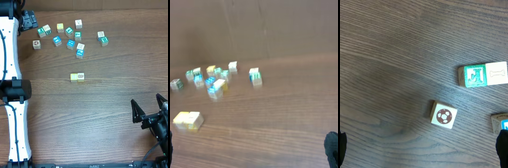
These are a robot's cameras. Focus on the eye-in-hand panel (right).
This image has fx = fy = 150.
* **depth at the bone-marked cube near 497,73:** 8.2 inches
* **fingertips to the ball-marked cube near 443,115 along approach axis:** 3.9 inches
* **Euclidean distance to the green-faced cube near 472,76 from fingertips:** 5.8 inches
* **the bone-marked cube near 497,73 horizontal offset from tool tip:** right by 4.4 inches
